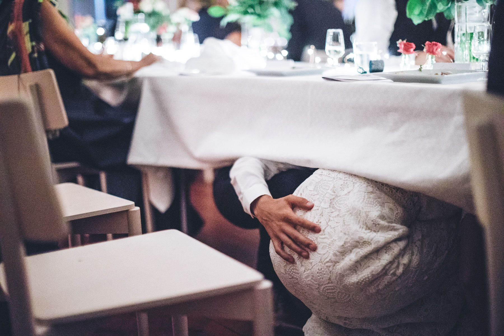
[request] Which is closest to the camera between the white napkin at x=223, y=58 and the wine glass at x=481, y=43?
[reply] Between the white napkin at x=223, y=58 and the wine glass at x=481, y=43, the one closer to the camera is the wine glass.
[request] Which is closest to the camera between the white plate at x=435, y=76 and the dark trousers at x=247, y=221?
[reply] Between the white plate at x=435, y=76 and the dark trousers at x=247, y=221, the one closer to the camera is the white plate.
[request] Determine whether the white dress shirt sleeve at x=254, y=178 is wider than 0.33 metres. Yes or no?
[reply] No
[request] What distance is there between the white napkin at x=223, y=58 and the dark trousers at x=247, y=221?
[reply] Measured in 3D, the distance from the white napkin at x=223, y=58 to the dark trousers at x=247, y=221 is 0.60 metres.
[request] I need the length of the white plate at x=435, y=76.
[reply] From one end to the other, the white plate at x=435, y=76 is roughly 0.29 metres.
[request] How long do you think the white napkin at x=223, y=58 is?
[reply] At its longest, the white napkin at x=223, y=58 measures roughly 0.27 metres.
